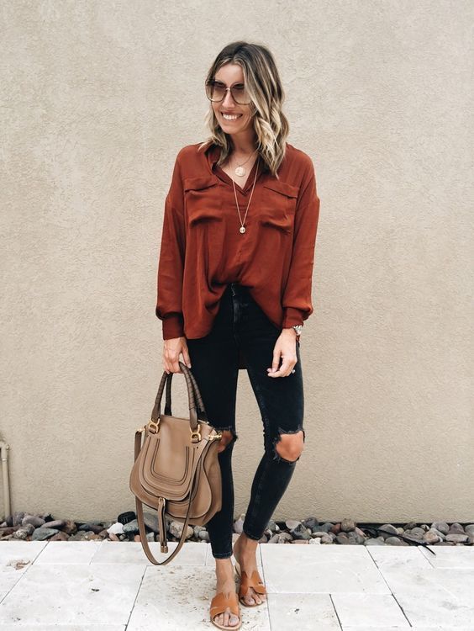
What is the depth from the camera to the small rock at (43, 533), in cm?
300.6
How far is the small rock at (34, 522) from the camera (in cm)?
312.1
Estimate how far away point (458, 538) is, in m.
3.01
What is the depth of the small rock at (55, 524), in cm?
310.4
